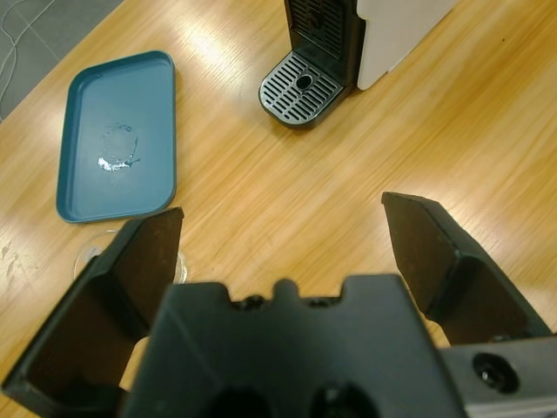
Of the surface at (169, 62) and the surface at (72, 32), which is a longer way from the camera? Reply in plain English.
The surface at (72, 32) sits farther back.
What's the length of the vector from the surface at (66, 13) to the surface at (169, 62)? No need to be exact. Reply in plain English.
I get 213 centimetres.
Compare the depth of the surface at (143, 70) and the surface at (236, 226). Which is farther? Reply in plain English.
Probably the surface at (143, 70).
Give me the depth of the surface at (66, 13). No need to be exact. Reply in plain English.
Its depth is about 162 centimetres.
